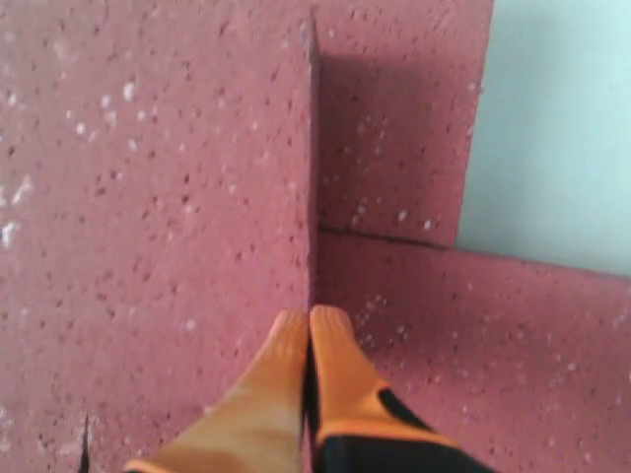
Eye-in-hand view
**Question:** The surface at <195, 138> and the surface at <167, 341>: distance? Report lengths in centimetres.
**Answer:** 5.6 cm.

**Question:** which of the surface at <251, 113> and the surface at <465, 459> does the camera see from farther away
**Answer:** The surface at <251, 113>.

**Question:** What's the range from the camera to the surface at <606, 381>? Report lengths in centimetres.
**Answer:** 17.5 cm.

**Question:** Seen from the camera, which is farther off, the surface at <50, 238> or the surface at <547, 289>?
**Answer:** The surface at <547, 289>.

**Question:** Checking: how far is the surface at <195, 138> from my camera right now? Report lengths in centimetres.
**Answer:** 13.4 cm.

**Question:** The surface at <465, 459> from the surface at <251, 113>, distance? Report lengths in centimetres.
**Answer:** 10.0 cm.

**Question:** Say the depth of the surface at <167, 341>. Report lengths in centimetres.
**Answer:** 13.4 cm.

